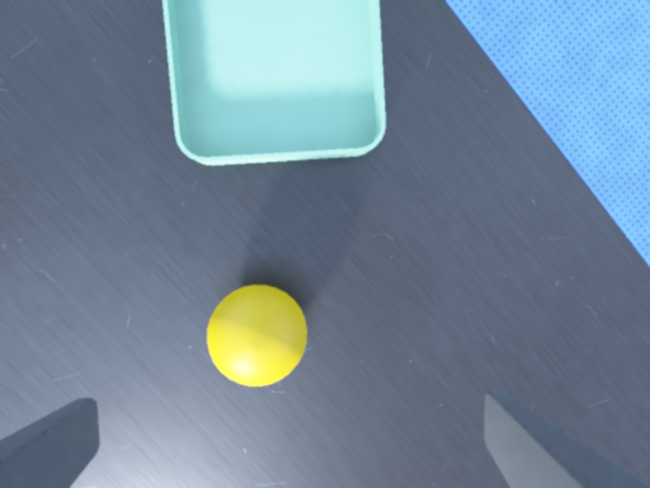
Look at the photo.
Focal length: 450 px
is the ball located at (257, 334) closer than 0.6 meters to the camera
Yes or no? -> Yes.
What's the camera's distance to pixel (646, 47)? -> 1.284 meters.
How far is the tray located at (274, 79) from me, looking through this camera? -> 0.322 meters.
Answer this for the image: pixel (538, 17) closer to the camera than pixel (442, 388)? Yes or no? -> No.
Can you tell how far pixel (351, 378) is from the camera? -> 0.347 meters.
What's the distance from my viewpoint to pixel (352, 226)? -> 0.338 meters.
